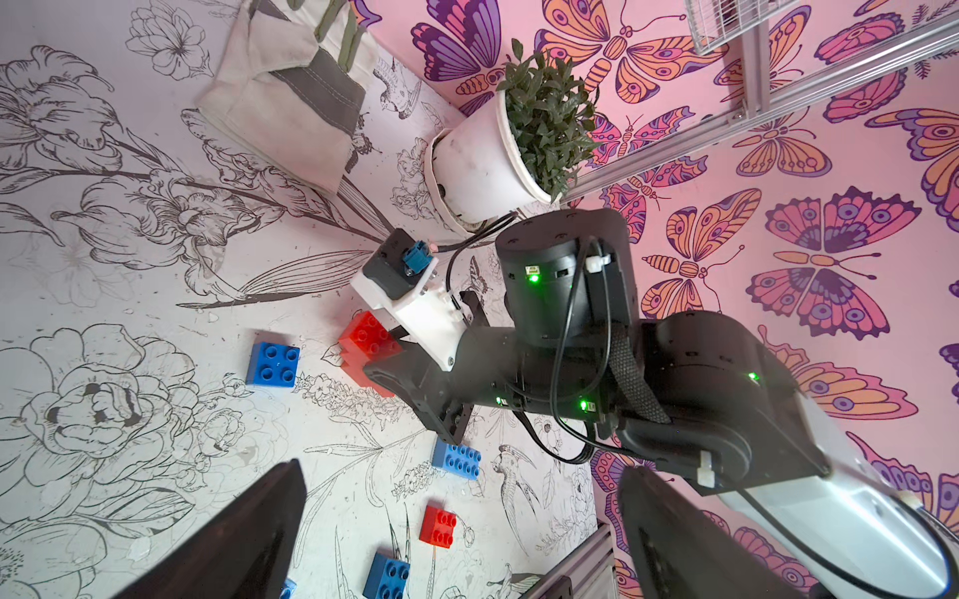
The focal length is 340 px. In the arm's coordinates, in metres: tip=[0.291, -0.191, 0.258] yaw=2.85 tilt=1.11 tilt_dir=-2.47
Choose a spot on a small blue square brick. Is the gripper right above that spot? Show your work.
Small blue square brick: at (274, 360)
Where the gripper would land: (211, 450)
Offset right in the picture ≈ 0.025 m
Offset up in the picture ≈ 0.063 m
Picture right, in the arm's axes = (cos(yaw), sin(yaw)) = (cos(2.85), sin(2.85)) = (-0.958, 0.287)
Picture up, in the arm's axes = (-sin(yaw), cos(yaw)) = (-0.287, -0.958)
Move = offset right × picture right + offset up × picture up = 0.025 × (-0.958, 0.287) + 0.063 × (-0.287, -0.958) = (-0.042, -0.053) m
New position = tip + move = (0.291, -0.191) + (-0.042, -0.053) = (0.249, -0.244) m
Length of the move = √((-0.042)² + (-0.053)²) = 0.068 m
Lined up (within 0.02 m)? 0.068 ≥ 0.02, so no
